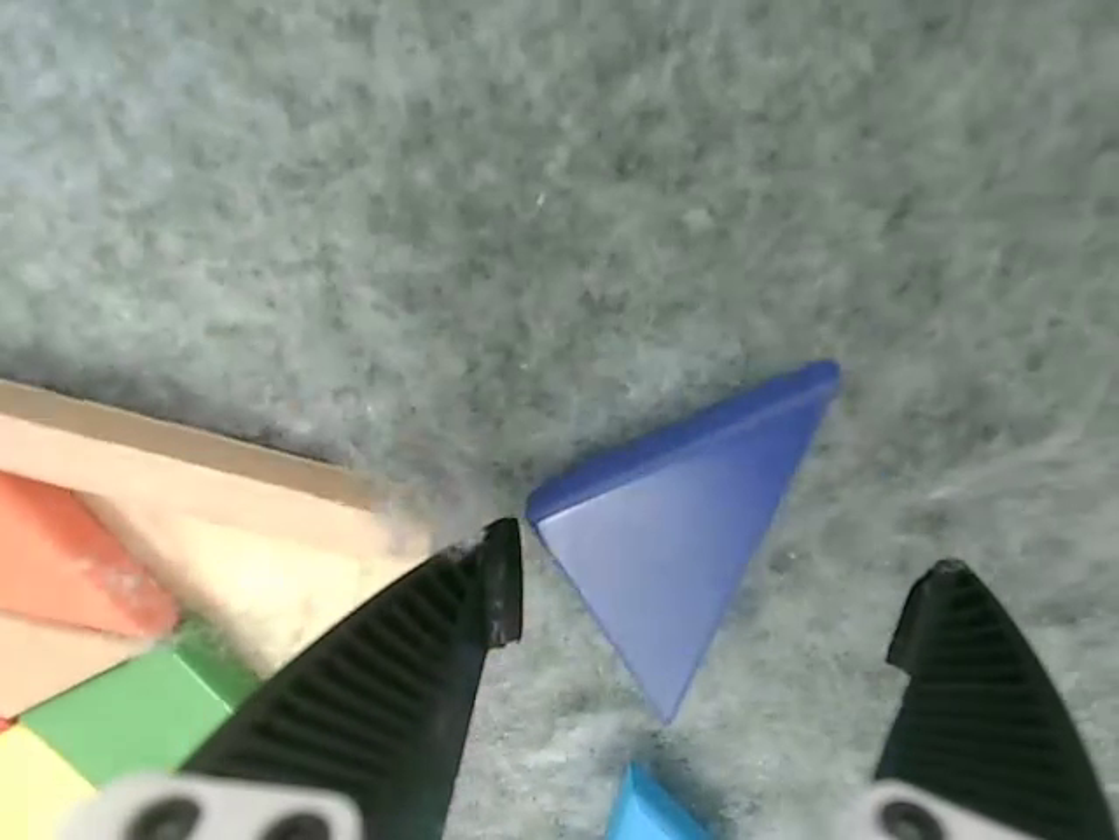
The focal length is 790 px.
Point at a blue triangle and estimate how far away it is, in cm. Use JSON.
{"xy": [654, 525], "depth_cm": 11.8}
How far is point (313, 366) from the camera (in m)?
0.117
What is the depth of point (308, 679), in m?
0.090
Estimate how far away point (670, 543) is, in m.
0.119
